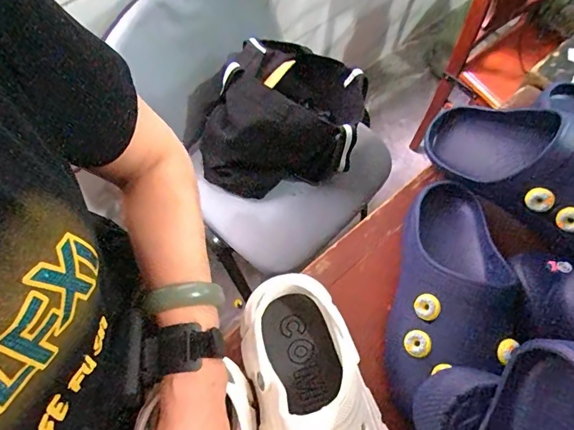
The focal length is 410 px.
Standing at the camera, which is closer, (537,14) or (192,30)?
(192,30)

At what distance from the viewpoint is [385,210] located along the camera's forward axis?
20.98 inches

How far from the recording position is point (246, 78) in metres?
0.807

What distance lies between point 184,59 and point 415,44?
1.708 m

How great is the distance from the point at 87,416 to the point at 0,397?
0.143m

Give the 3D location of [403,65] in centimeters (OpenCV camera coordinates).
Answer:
(52.4, -66.9, 185.4)

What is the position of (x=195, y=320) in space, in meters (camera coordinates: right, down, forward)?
(-0.071, 0.082, 0.322)

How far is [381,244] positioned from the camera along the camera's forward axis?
50.8 cm

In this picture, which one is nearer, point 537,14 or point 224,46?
point 224,46

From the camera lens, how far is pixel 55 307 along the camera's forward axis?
0.221m

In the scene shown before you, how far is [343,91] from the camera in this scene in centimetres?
90.2

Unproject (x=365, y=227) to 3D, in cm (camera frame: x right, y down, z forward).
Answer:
(9.9, 1.5, 52.5)

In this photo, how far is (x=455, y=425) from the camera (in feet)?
1.042

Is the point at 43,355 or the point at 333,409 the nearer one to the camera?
the point at 43,355

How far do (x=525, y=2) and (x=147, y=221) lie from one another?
5.314 ft

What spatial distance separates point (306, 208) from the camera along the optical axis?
36.90 inches

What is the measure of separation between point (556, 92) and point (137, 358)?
0.634m

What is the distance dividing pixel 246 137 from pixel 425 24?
1981 millimetres

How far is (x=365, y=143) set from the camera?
1020mm

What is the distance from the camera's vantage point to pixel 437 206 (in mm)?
500

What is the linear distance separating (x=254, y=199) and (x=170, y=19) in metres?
0.415

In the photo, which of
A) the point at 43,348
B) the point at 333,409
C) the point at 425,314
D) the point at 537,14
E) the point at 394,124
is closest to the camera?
the point at 43,348

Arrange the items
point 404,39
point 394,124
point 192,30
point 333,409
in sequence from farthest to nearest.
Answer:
point 404,39 → point 394,124 → point 192,30 → point 333,409
